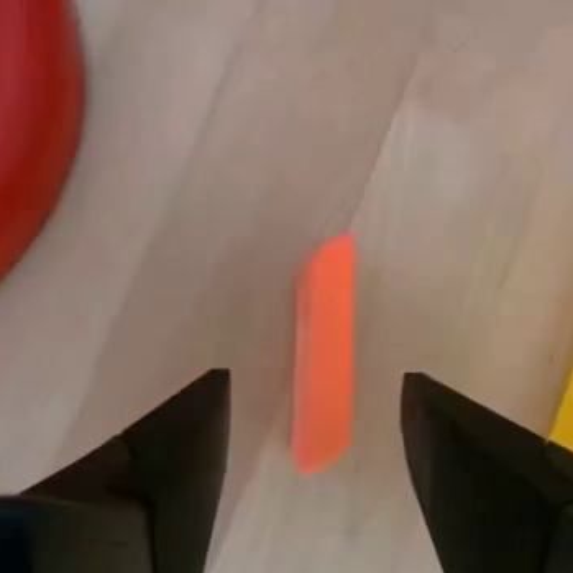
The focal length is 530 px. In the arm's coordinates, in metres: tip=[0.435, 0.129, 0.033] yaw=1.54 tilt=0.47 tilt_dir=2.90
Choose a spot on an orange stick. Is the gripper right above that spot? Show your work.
Orange stick: pixel (324, 352)
Going straight down, the gripper lands at: (290, 386)
Offset right in the picture ≈ 0.008 m
Offset up in the picture ≈ 0.008 m
Picture right, in the arm's axes = (cos(yaw), sin(yaw)) = (cos(1.54), sin(1.54)) = (0.031, 1.000)
Picture up, in the arm's axes = (-sin(yaw), cos(yaw)) = (-1.000, 0.031)
Move = offset right × picture right + offset up × picture up = 0.008 × (0.031, 1.000) + 0.008 × (-1.000, 0.031) = (-0.008, 0.008) m
New position = tip + move = (0.435, 0.129) + (-0.008, 0.008) = (0.427, 0.137) m
Length of the move = √((-0.008)² + 0.008²) = 0.011 m
Lined up (within 0.02 m)? 0.011 < 0.02, so yes
